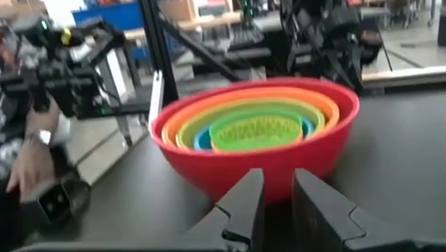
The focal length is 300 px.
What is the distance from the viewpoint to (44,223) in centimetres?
43.7

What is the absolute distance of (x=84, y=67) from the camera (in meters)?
0.890

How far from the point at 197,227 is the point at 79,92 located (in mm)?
944

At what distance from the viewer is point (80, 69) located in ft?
2.900

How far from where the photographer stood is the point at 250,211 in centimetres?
7.1

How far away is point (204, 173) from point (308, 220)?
26.1cm

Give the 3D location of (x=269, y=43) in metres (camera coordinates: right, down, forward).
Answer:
(0.283, -0.494, 1.813)

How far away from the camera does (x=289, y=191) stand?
0.347m

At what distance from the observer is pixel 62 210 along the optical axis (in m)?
0.461

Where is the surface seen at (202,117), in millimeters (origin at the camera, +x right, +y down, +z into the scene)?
(-32, -13, 488)

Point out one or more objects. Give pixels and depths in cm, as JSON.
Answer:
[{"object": "bright green bowl", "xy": [256, 133], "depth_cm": 46.6}]

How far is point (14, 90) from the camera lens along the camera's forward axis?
32.70 inches

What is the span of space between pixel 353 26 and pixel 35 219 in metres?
0.590

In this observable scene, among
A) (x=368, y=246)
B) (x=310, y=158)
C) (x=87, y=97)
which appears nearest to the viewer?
(x=368, y=246)

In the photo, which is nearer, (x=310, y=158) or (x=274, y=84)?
(x=310, y=158)

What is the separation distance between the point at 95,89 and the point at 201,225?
0.942 metres

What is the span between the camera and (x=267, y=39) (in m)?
1.819

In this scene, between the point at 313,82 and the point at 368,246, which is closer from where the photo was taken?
the point at 368,246
